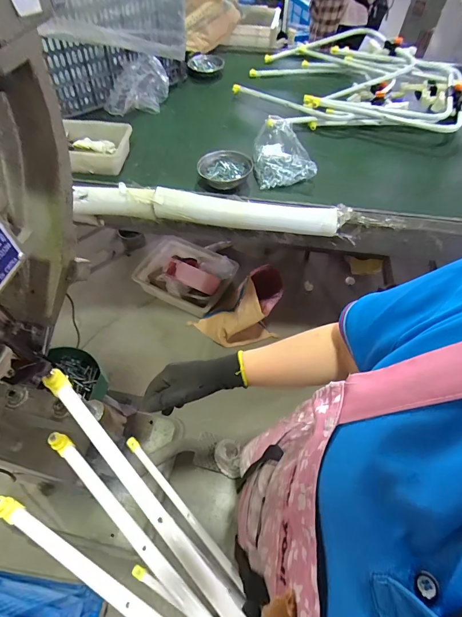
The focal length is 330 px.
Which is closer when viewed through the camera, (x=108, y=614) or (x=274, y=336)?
(x=108, y=614)

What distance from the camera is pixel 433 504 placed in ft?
0.57

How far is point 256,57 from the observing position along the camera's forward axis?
1.55m

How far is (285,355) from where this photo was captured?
0.45 meters

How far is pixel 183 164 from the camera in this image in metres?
1.06

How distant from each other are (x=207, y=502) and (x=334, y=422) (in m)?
1.22

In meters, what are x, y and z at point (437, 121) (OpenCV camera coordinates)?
(0.717, -0.650, 1.149)

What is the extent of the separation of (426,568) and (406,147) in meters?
1.25

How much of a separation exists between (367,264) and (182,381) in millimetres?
1655

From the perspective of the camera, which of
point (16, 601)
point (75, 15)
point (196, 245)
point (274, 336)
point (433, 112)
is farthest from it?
point (196, 245)

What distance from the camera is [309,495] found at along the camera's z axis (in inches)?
8.96

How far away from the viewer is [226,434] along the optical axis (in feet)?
4.37

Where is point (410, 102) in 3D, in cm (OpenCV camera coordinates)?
(67.8, -77.9, 124.8)

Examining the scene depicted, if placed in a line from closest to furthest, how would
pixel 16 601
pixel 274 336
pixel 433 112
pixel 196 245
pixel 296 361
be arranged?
pixel 296 361
pixel 16 601
pixel 433 112
pixel 274 336
pixel 196 245

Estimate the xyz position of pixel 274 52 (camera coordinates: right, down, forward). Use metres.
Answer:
(0.208, -1.232, 1.589)

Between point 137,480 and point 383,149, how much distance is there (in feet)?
3.96

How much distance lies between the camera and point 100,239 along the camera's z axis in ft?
6.89

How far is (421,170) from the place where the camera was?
1.10 meters

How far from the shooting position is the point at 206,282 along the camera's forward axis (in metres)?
1.71

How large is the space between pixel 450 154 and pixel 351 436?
1.28 m

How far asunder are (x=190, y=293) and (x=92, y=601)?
4.006ft

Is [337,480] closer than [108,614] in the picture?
Yes

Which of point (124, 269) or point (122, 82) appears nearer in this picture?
point (122, 82)
